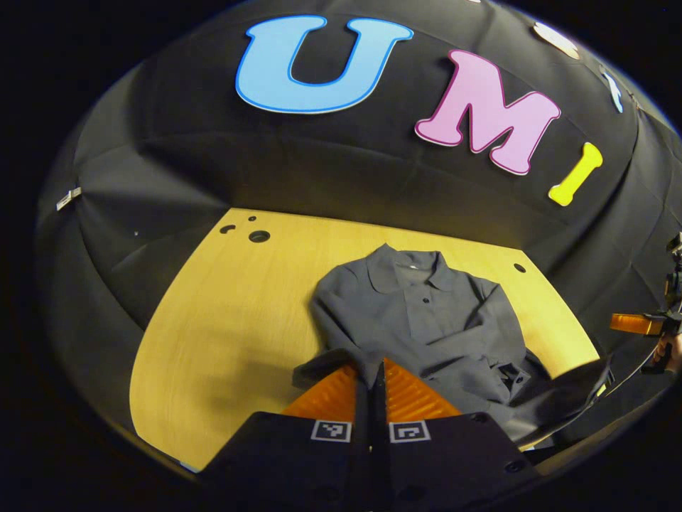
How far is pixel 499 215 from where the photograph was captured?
53.2 centimetres

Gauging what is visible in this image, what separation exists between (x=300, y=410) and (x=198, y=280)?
0.44 m

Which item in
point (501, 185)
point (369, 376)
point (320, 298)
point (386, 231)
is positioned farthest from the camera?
point (386, 231)

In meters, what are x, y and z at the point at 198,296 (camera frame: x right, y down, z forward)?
(-0.286, 0.086, 0.382)

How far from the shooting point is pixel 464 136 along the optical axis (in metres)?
0.36

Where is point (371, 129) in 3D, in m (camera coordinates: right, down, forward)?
(0.052, -0.285, 0.385)

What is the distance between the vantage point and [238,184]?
0.53 m

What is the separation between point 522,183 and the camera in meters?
0.42

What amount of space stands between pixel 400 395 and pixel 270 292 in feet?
1.21

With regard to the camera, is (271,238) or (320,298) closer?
(320,298)

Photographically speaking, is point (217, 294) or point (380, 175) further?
point (380, 175)

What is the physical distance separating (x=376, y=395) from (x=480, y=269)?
60.0 centimetres

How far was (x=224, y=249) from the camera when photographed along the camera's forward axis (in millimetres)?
504

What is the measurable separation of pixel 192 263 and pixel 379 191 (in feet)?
1.62

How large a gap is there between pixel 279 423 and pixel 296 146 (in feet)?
1.67

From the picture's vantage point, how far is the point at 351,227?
63.2cm

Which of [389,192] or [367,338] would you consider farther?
[389,192]

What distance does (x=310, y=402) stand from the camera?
8.7 centimetres

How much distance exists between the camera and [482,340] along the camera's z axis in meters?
0.32

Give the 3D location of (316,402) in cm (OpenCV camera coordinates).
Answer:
(-1.5, 7.8, 8.7)

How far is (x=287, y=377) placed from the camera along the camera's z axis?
284 mm

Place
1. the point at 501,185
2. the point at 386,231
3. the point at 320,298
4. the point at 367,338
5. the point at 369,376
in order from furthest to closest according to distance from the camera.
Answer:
the point at 386,231
the point at 501,185
the point at 320,298
the point at 367,338
the point at 369,376

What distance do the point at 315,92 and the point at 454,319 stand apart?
555 millimetres
